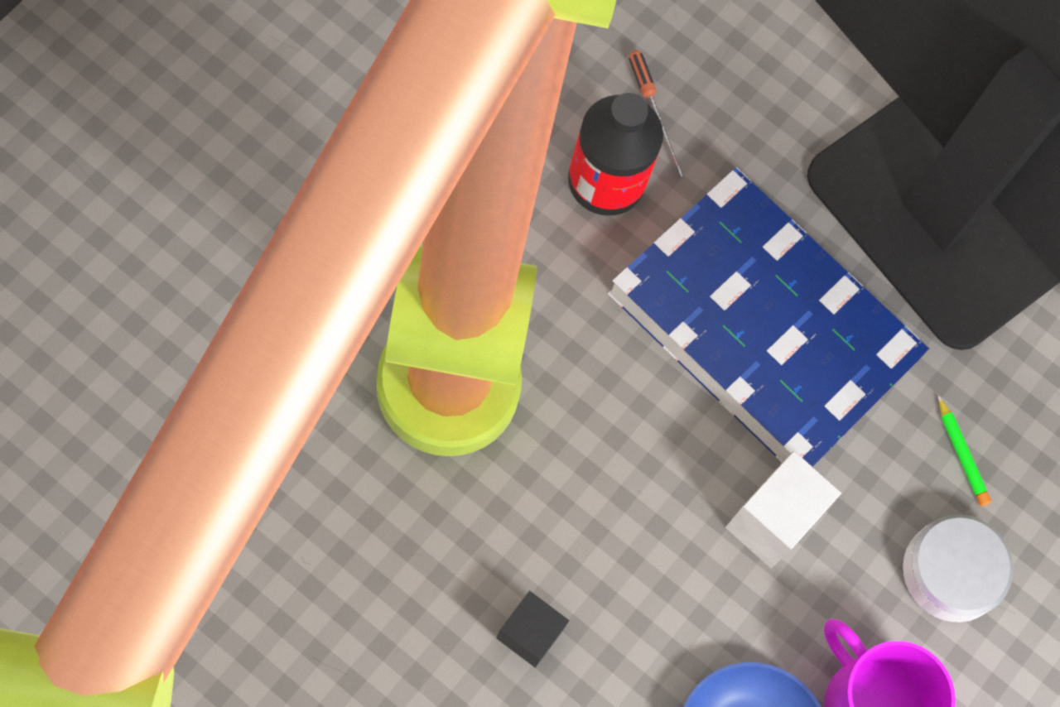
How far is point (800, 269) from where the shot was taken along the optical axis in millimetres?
1615

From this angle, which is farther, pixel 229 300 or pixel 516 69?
pixel 229 300

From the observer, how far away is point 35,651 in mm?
985

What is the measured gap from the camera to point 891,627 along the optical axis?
61.21 inches

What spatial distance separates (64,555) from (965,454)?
2.465 feet

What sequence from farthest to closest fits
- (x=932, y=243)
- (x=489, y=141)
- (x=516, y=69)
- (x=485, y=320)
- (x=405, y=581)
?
(x=932, y=243) > (x=405, y=581) > (x=485, y=320) > (x=489, y=141) > (x=516, y=69)

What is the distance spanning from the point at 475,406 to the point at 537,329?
0.107 m

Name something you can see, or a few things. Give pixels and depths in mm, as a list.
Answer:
- book [767, 320]: 1597 mm
- mug [885, 674]: 1538 mm

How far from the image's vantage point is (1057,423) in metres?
1.627

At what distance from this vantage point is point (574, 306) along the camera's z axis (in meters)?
1.619

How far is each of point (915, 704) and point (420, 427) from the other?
1.514 feet

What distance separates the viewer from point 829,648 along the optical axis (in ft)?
5.067

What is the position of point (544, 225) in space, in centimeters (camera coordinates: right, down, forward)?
(1.3, -11.1, 164.0)

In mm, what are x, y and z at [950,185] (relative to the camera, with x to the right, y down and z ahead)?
(353, -141, 1582)

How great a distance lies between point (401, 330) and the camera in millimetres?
1367

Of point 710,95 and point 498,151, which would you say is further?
point 710,95

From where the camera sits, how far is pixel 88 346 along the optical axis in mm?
1566

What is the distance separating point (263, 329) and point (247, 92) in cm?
73.6
